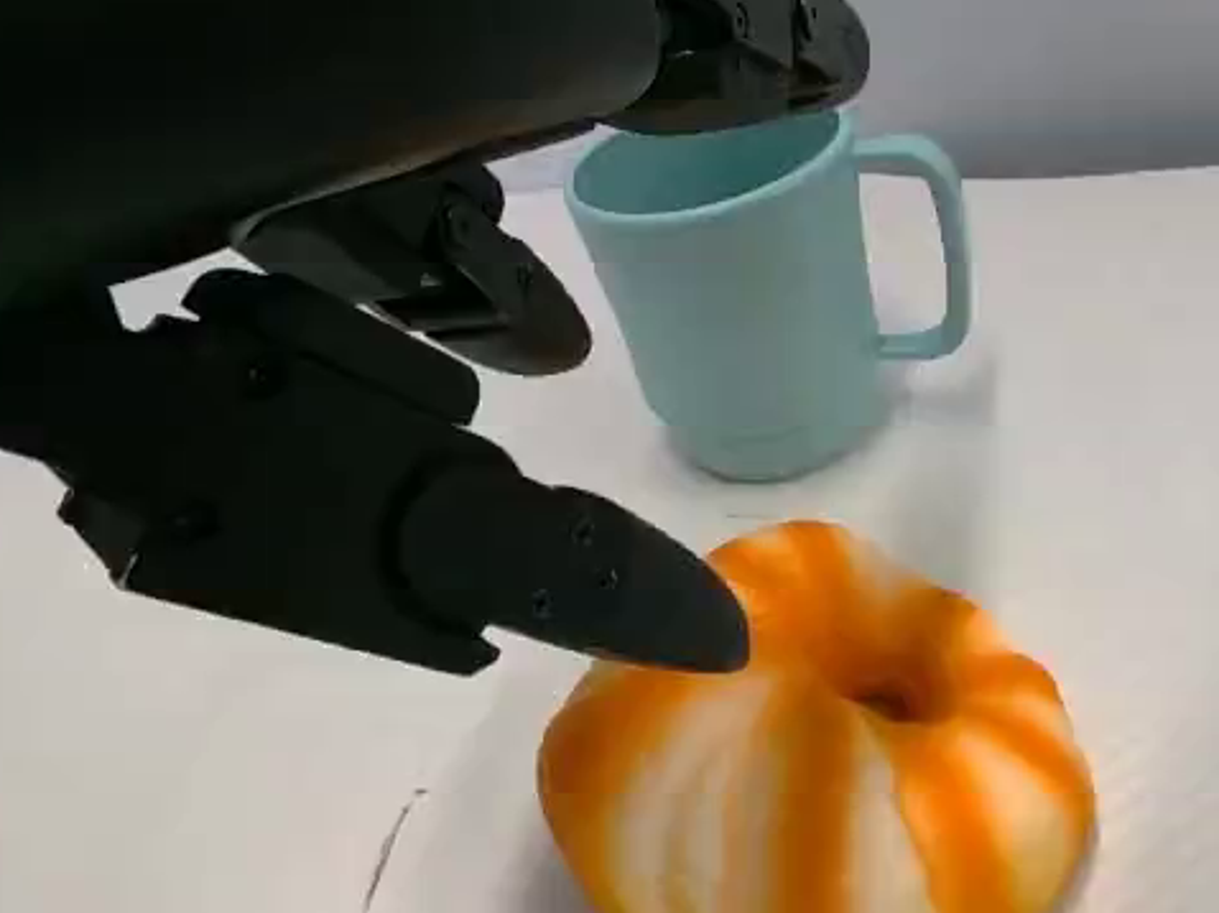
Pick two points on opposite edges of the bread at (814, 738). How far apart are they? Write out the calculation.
Real size: about 10.2 cm
Edge pixels: (544, 738), (1074, 738)
Size in the image = 1074 - 544 = 530 px
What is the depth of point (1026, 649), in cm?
23.9
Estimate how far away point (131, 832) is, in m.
0.261
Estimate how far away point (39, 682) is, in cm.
31.9
